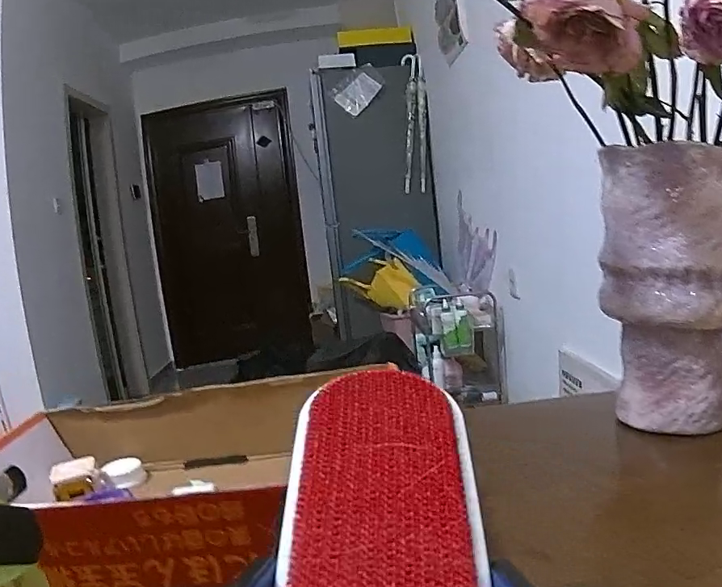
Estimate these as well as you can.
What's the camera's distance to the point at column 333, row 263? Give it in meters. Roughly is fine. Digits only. 3.1
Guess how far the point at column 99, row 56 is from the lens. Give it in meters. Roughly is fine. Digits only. 3.8
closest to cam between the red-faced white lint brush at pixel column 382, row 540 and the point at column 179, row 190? red-faced white lint brush at pixel column 382, row 540
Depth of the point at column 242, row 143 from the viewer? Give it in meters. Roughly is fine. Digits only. 4.7
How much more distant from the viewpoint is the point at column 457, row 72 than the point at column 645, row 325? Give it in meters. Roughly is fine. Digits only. 1.8
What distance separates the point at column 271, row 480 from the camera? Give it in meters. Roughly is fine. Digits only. 0.5
